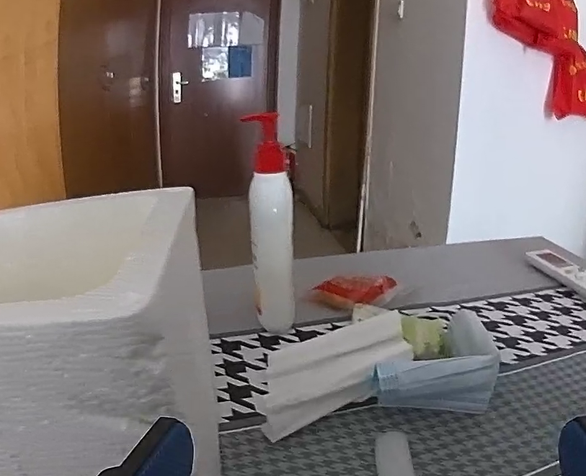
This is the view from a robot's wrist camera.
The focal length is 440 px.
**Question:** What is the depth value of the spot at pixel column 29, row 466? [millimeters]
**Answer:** 140

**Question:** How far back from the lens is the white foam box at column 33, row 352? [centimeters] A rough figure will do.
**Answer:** 12

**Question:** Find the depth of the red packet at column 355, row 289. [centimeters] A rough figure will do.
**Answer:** 45

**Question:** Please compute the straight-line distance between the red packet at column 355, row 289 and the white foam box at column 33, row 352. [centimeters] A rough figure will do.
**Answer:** 36

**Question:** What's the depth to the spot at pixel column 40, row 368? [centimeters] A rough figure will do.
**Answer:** 13

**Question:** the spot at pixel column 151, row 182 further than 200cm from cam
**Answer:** yes

